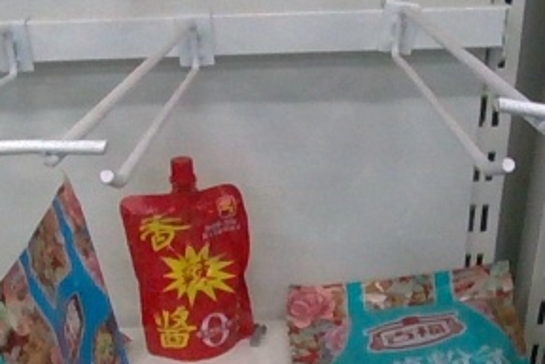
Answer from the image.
The true width of the red spouted pouch at [186, 236] is 94 mm.
